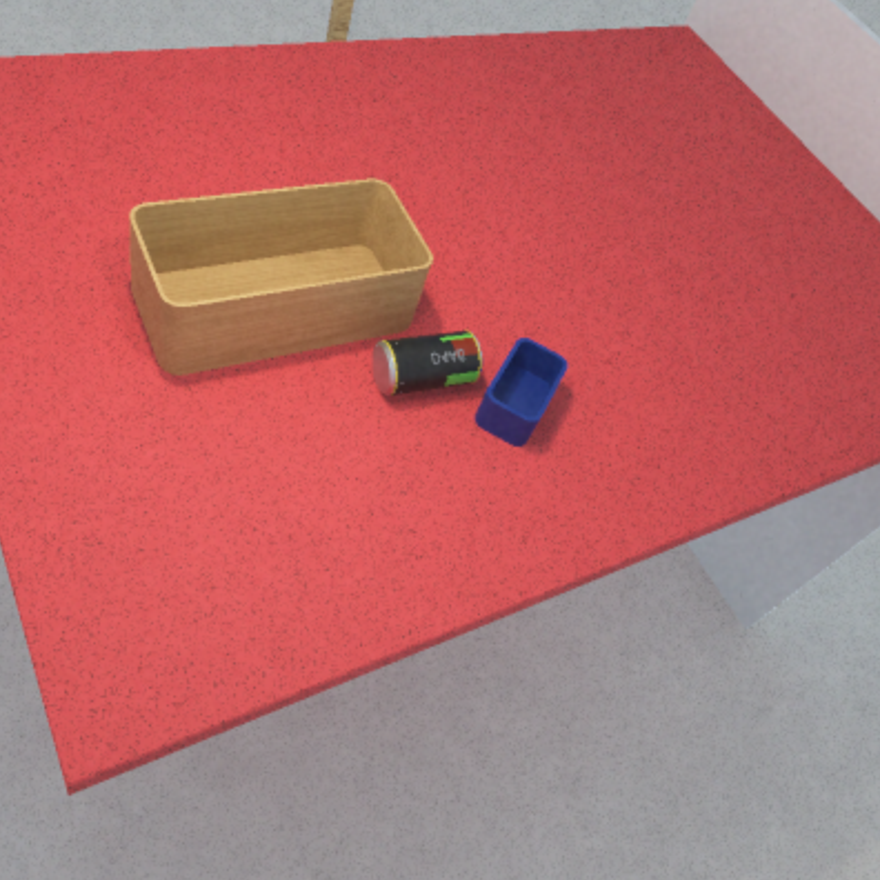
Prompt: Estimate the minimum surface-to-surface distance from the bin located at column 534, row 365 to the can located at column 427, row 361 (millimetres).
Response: 17 millimetres.

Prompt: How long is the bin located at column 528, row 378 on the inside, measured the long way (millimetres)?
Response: 112 millimetres.

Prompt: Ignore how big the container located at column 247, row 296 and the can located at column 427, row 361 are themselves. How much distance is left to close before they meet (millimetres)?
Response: 39 millimetres.

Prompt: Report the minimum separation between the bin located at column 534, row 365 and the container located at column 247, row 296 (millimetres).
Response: 131 millimetres.

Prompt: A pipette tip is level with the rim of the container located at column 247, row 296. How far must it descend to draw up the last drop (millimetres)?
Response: 111 millimetres.

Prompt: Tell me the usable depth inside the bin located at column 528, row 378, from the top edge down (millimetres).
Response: 48 millimetres.

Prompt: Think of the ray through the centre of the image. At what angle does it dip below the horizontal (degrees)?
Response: 52 degrees.

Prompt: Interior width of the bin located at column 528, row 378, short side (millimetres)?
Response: 60 millimetres.

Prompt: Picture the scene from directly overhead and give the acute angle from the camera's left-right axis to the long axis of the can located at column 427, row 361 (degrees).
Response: 21 degrees.

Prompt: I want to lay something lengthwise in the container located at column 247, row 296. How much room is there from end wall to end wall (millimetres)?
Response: 316 millimetres.

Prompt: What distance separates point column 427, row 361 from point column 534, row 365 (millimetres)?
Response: 166 millimetres.

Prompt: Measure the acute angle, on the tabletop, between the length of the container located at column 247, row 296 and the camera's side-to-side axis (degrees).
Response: 26 degrees.

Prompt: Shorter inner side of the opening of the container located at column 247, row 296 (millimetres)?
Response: 151 millimetres.

